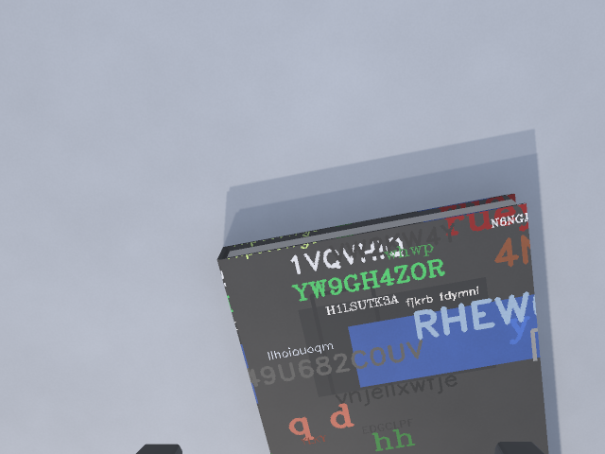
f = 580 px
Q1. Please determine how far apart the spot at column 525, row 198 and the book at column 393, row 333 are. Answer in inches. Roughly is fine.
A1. 3 inches

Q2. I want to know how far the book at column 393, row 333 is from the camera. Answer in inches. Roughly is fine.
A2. 9 inches

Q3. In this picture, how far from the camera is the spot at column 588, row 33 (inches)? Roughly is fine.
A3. 8 inches

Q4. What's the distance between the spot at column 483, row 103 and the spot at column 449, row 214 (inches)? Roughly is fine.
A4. 2 inches

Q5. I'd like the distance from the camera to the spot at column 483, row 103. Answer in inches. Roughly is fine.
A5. 9 inches

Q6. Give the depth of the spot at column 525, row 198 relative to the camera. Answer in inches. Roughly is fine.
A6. 9 inches

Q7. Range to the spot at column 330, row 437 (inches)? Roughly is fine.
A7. 10 inches

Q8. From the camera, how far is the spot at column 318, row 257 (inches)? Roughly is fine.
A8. 9 inches

